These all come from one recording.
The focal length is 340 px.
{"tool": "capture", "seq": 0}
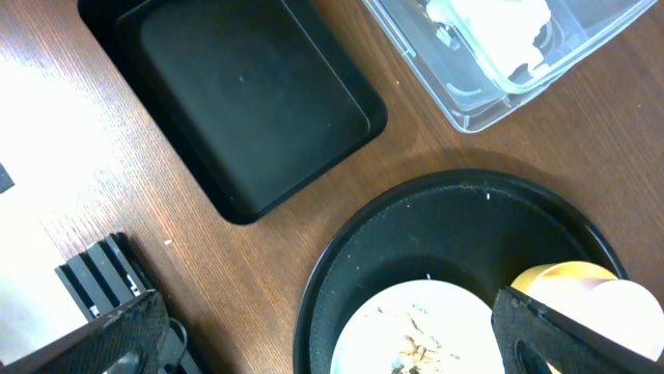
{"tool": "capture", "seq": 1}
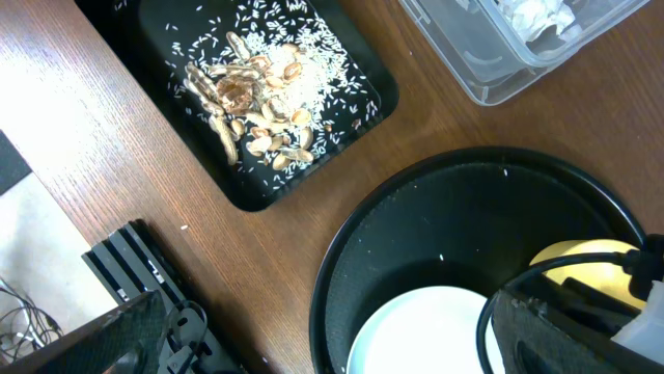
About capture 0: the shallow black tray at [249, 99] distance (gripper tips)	30.4 centimeters.
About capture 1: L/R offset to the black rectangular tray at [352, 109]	Right 2.1 centimeters.
